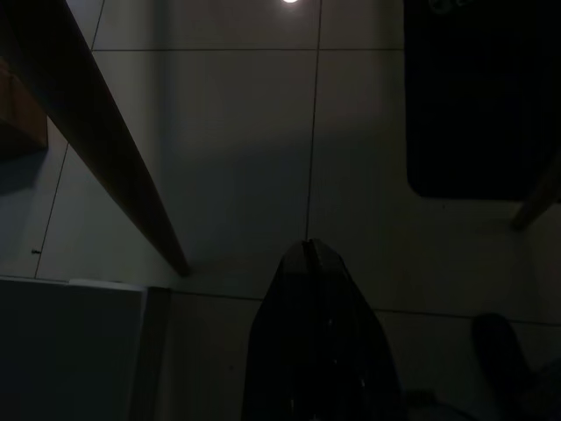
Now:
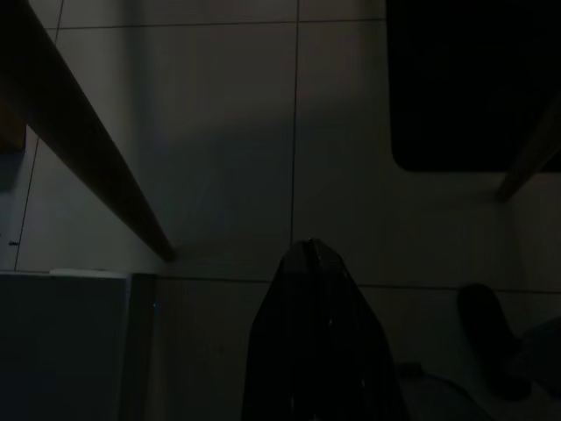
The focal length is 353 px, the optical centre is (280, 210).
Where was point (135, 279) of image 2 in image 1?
[151, 292]
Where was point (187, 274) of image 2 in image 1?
[201, 290]
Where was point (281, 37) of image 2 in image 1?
[302, 63]
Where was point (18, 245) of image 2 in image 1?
[40, 253]
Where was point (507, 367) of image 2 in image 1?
[524, 401]
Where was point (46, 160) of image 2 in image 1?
[72, 173]
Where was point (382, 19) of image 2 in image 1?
[401, 49]
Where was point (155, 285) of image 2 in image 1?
[169, 299]
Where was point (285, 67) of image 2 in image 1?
[305, 93]
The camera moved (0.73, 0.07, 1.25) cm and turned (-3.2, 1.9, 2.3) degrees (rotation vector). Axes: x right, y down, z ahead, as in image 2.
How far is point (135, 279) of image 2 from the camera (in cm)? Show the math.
Same point in image 1: (151, 292)
Lens distortion: small
Corrected for the turn = (151, 292) rotated by (3.2, -1.9, -2.3) degrees = (142, 278)
Shift in x = 142 - 135 = 7 px, too small to triangulate
Depth by eye ≈ 61.0 cm
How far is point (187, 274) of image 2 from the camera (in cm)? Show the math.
Same point in image 1: (201, 290)
Lens distortion: small
Corrected for the turn = (201, 290) rotated by (3.2, -1.9, -2.3) degrees = (192, 273)
Shift in x = 192 - 187 = 5 px, too small to triangulate
Depth by eye ≈ 66.9 cm
